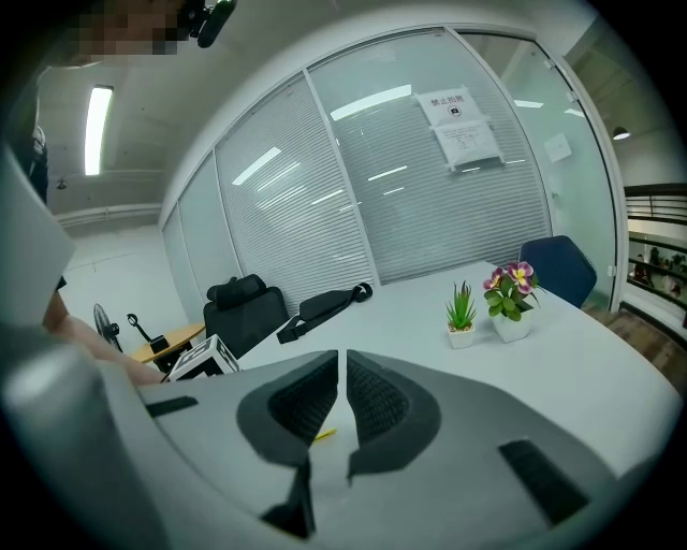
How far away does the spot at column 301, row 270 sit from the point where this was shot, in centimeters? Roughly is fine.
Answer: ~103cm
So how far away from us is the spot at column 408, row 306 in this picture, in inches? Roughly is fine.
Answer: ~21in
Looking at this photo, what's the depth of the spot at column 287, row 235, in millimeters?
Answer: ~1005mm
